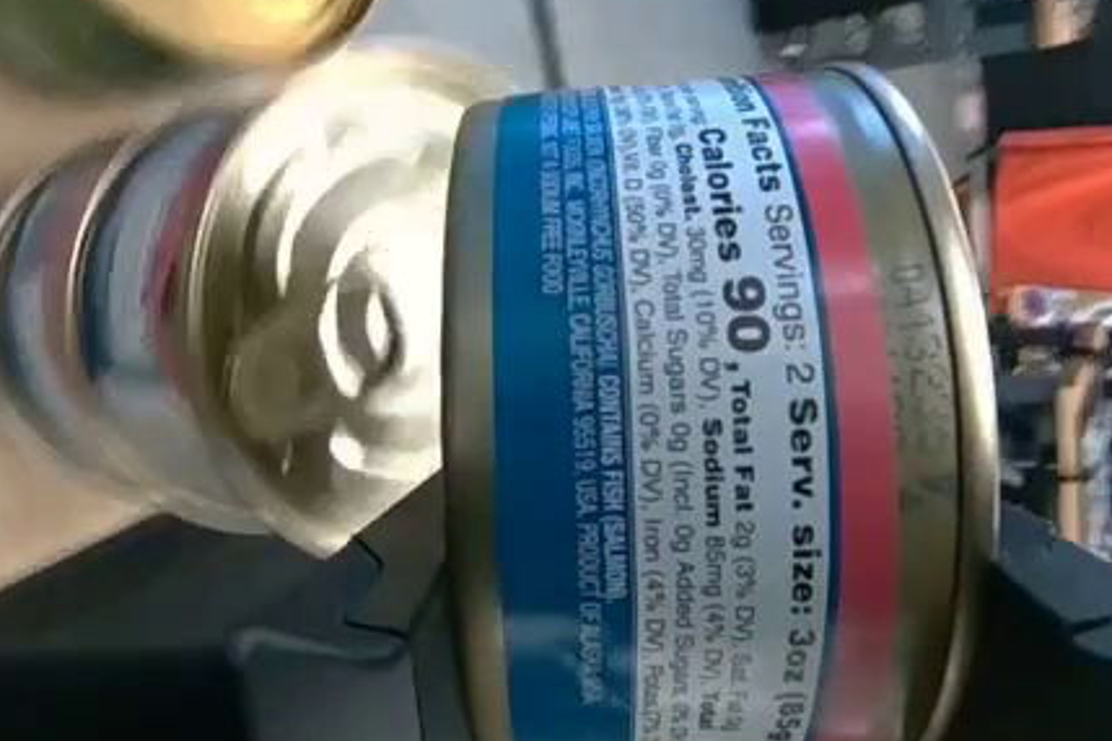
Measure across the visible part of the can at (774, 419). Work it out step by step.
True span: about 4.3 cm
Endpoints: (444, 419), (991, 419)
Span in pixels = 991 - 444 = 547 px
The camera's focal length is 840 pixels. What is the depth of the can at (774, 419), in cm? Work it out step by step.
Distance = focal length * true span / span in pixels = 840 * 4.3 / 547 = 6.6 cm
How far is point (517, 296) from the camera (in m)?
0.07
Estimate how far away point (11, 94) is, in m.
0.20
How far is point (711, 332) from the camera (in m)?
0.07
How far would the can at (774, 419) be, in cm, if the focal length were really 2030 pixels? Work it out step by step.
Distance = focal length * true span / span in pixels = 2030 * 4.3 / 547 = 16.0 cm
